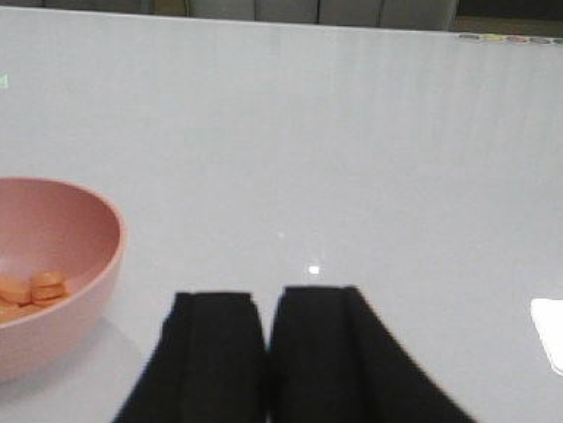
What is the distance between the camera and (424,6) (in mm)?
1209

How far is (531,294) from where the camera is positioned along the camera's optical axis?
1.448 ft

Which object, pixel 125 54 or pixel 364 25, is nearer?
pixel 125 54

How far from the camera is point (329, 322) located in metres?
0.110

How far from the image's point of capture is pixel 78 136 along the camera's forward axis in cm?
58.7

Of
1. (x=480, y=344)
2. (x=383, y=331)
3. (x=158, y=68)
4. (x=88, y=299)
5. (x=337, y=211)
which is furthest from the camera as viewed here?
(x=158, y=68)

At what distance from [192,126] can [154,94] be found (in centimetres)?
8.0

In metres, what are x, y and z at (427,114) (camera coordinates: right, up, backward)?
(0.135, 0.089, -0.666)

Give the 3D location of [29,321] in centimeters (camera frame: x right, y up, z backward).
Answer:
(-10.6, -4.6, -30.5)

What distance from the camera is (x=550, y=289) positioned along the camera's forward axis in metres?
0.447

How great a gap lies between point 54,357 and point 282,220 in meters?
0.201

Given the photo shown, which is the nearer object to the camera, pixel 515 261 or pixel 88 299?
pixel 88 299

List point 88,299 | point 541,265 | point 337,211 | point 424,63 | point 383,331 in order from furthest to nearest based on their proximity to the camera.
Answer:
point 424,63, point 337,211, point 541,265, point 88,299, point 383,331

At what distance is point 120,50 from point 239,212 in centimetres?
35.7

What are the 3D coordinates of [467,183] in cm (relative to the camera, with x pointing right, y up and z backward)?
(14.1, 2.2, -55.6)

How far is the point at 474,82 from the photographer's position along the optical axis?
74.3cm

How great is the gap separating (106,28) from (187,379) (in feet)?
2.630

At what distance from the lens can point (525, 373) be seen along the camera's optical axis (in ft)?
1.257

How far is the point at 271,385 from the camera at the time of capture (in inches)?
3.97

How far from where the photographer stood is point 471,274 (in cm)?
45.5

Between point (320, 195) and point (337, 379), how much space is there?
43.2 cm

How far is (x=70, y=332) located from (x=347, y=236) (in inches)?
8.20

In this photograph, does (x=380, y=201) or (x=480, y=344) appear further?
(x=380, y=201)
